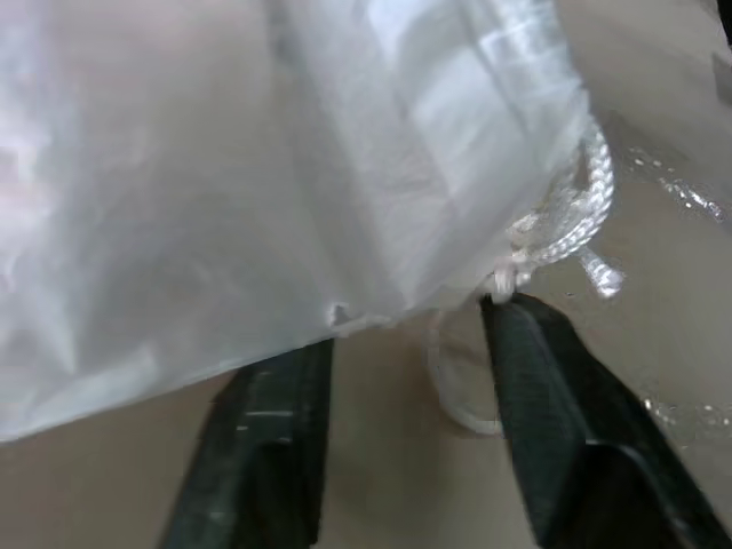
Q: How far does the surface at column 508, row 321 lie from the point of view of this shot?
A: 79mm.
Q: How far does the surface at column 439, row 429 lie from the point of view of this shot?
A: 91mm.
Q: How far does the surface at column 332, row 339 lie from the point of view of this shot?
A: 68mm.
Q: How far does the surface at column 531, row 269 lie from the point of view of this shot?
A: 83mm.
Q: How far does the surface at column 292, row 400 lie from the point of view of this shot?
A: 63mm.
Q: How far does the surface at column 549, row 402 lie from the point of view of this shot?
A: 68mm.
